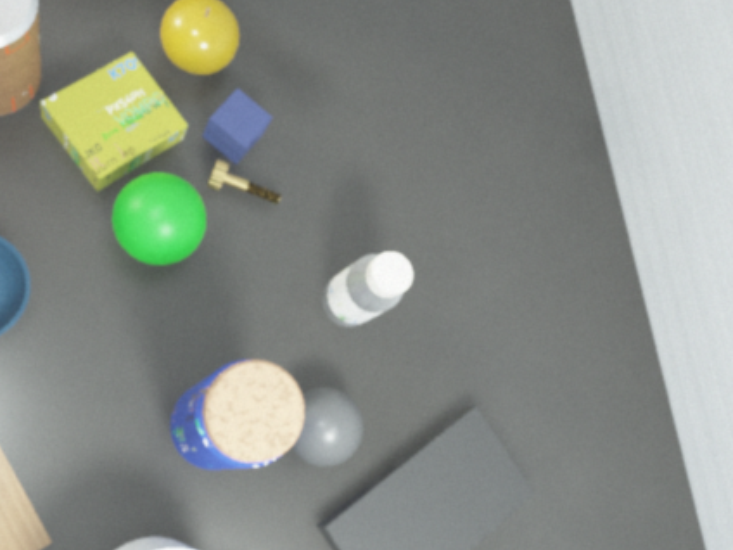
- camera-nearest of the bottle seen at (367,287) and the jar seen at (239,417): jar
- distance from the jar seen at (239,417) to the bottle seen at (367,287) (millimetres): 155
- distance from camera to the spot at (222,213) (millimetres): 632
- estimated depth of the spot at (424,488) (millimetres): 614
- the spot at (0,73) depth value (millimetres): 525
